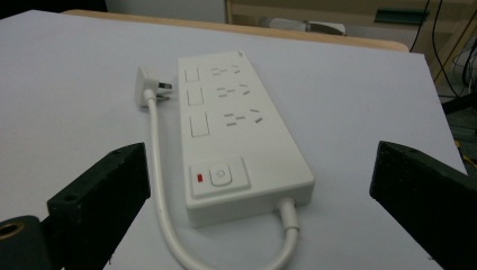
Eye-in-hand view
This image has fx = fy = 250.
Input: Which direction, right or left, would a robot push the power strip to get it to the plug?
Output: left
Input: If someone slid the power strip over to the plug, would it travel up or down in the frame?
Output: up
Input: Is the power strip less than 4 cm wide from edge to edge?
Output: No
